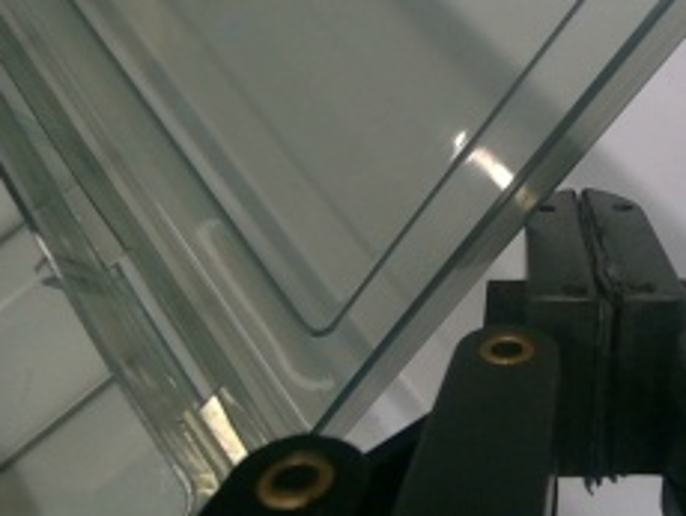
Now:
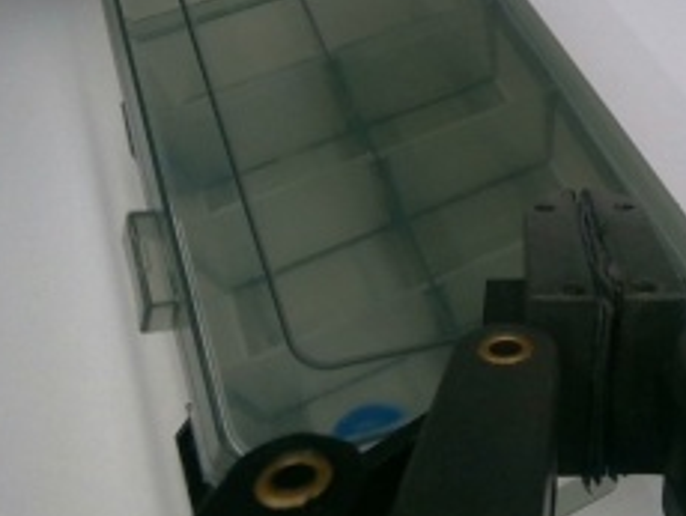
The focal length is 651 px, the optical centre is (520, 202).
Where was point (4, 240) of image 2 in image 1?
out of view
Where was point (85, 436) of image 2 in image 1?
out of view
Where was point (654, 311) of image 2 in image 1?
on the gripper
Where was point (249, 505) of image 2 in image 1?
on the gripper
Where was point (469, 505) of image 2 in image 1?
on the gripper
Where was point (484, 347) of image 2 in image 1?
on the gripper
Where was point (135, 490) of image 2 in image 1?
out of view
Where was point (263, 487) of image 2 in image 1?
on the gripper
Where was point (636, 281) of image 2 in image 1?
on the gripper
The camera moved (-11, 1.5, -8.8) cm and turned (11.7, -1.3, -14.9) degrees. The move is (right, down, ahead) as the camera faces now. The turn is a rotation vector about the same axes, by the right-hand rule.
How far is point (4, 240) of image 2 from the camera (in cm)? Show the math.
Match in image 1: out of view, so can't triangulate
Estimated depth: about 23.6 cm
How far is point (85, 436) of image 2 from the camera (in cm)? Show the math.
Match in image 1: out of view, so can't triangulate
Estimated depth: about 19.9 cm
